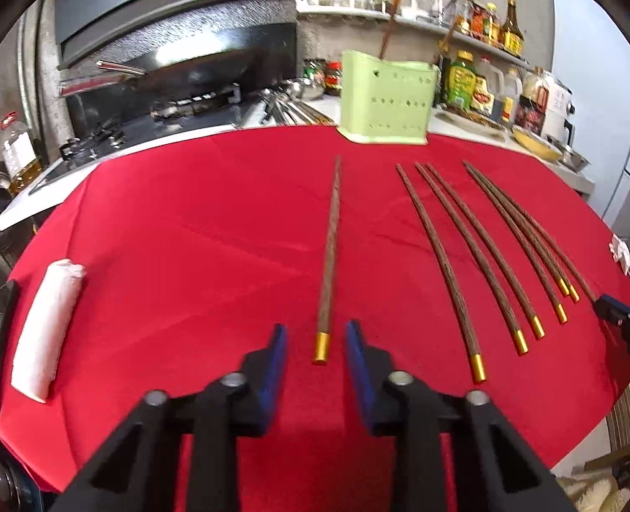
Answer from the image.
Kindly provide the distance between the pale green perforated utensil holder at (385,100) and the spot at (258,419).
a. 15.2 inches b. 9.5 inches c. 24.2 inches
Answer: a
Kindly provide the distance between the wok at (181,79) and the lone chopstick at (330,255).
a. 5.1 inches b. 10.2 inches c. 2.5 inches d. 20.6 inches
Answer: d
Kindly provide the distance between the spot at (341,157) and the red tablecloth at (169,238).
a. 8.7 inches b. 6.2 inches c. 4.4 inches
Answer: a
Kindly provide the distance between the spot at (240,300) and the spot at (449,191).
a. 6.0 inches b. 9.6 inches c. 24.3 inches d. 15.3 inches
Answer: b
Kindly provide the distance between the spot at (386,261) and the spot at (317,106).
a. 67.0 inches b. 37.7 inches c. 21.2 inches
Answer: c
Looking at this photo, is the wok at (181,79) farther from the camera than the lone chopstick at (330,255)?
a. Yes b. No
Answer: a
